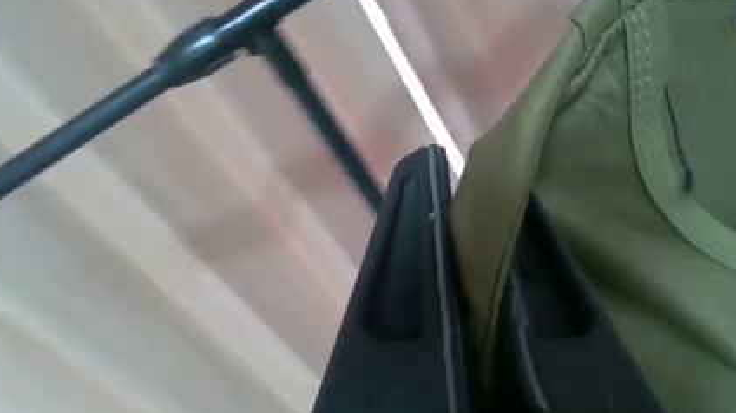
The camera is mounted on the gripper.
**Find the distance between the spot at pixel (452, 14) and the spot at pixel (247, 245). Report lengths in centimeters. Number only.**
39.0

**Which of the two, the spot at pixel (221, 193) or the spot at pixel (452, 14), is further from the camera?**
spot at pixel (221, 193)

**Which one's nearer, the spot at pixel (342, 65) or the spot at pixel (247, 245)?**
spot at pixel (342, 65)

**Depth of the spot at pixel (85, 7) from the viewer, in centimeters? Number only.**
56.9

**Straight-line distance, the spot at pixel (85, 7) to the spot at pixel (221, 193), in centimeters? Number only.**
24.9

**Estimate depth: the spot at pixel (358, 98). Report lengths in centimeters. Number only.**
65.9

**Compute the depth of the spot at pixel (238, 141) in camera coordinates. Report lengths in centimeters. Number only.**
67.0

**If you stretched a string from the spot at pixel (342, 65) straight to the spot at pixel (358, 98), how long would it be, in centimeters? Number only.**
4.4

